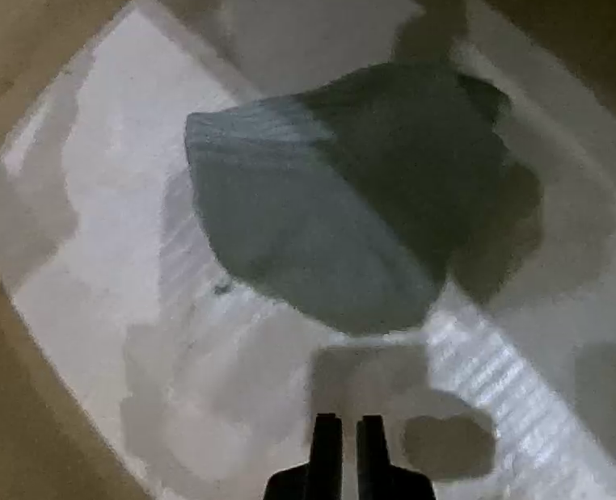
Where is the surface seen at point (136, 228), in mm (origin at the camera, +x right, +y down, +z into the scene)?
(-59, -8, 164)

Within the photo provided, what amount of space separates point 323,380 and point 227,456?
0.135 feet

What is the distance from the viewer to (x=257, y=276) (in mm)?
155

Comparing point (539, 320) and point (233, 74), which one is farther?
point (233, 74)

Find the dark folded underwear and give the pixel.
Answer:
[322, 215]

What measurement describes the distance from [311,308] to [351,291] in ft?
0.04

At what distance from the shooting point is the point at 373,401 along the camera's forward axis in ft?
0.47

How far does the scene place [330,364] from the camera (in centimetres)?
14.7

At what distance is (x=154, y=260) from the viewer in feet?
0.53

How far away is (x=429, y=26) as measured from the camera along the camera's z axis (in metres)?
0.15

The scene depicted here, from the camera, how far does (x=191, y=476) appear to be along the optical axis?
5.93 inches

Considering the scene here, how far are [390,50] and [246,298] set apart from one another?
94mm

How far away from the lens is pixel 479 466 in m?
0.13

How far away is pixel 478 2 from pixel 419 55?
32 millimetres

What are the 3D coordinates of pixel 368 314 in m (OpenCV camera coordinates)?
(0.018, 0.019, 0.147)

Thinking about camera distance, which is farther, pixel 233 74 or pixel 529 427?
pixel 233 74

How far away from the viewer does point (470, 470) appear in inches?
5.26
